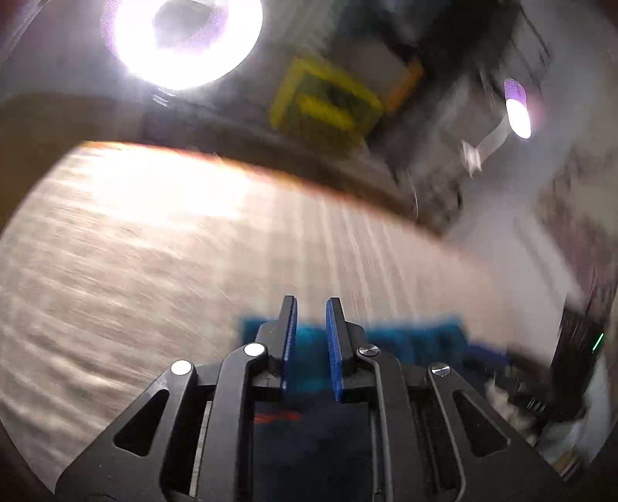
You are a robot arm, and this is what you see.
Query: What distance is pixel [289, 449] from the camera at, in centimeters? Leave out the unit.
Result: 13.9
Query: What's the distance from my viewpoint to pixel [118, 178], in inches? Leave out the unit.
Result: 10.8
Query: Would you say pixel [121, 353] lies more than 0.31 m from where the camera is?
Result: no
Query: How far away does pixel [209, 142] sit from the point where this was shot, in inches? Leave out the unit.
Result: 35.6
